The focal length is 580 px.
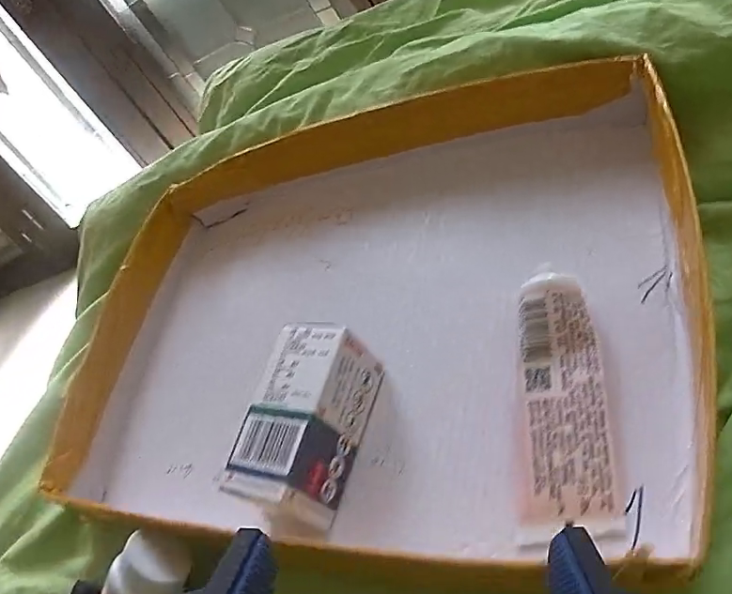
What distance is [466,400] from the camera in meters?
0.217

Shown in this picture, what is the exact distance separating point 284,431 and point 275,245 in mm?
159

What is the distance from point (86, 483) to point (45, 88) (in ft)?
4.711

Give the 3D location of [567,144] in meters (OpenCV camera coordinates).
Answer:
(0.098, -0.079, 0.269)

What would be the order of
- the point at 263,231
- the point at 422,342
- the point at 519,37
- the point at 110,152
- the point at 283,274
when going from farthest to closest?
the point at 110,152 → the point at 263,231 → the point at 283,274 → the point at 519,37 → the point at 422,342

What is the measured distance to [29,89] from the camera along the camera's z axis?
1.334 metres

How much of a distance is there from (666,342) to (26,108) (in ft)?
5.658

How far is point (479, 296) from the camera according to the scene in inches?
9.65

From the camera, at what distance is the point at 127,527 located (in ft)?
0.808

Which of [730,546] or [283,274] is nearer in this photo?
[730,546]

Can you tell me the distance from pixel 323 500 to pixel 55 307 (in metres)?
1.983

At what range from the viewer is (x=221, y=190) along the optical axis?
372mm

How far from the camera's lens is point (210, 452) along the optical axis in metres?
0.270

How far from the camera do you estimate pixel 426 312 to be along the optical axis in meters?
0.254

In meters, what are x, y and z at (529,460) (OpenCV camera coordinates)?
(0.055, 0.054, 0.182)

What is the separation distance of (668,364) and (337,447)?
0.420ft

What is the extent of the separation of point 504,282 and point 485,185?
0.064 meters

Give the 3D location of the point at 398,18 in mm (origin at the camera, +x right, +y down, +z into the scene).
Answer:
(25, -255, 482)

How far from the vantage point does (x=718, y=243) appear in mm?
208

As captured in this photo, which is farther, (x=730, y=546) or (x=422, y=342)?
(x=422, y=342)

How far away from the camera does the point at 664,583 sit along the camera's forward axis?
0.394ft

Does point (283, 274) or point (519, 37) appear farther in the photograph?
point (283, 274)

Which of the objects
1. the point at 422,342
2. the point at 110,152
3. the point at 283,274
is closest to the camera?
the point at 422,342
